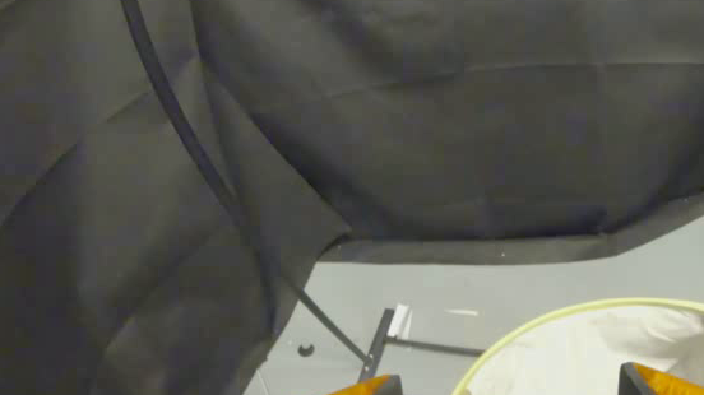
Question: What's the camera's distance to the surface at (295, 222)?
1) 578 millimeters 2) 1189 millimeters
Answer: 2)

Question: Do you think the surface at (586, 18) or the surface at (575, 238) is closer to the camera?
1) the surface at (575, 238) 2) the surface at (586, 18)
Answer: 2)

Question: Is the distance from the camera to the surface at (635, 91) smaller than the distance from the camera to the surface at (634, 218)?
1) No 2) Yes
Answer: 2)

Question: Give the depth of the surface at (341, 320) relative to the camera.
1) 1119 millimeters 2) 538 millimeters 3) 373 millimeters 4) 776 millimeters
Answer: 1)

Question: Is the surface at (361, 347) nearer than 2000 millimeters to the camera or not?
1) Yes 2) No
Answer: 1)

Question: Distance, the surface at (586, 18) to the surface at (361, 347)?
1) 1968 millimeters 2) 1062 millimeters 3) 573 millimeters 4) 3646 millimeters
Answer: 2)

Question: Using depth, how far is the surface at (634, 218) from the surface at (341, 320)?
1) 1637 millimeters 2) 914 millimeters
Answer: 2)

